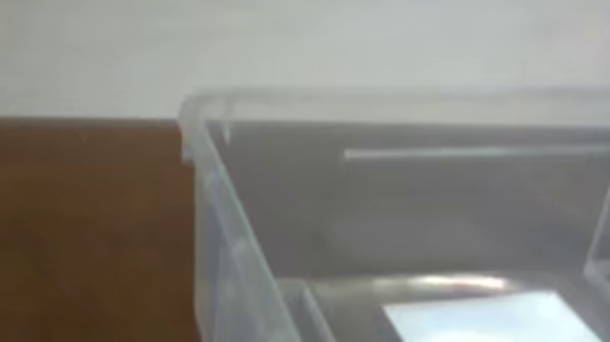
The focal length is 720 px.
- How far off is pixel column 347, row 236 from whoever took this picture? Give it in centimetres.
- 46.6 centimetres
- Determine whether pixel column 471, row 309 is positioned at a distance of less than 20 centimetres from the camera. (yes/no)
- No
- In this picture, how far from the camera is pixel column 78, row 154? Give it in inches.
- 22.5 inches
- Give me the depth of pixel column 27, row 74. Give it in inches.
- 23.2 inches
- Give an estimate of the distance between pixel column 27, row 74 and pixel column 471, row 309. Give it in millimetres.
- 394 millimetres
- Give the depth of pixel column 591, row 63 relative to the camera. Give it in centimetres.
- 73.1 centimetres
